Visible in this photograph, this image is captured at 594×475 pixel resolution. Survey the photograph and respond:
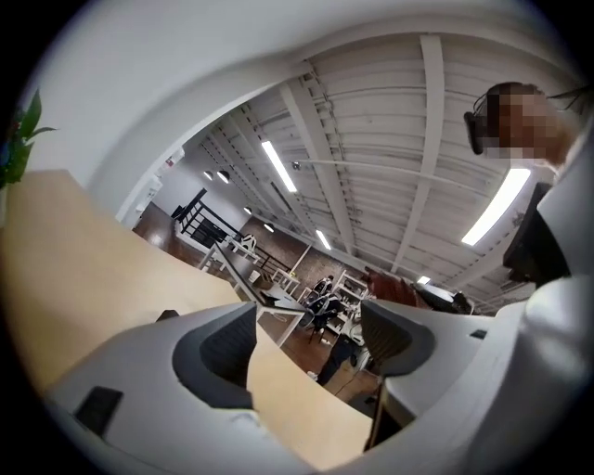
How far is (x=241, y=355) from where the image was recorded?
0.064m

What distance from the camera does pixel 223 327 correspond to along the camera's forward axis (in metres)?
0.053
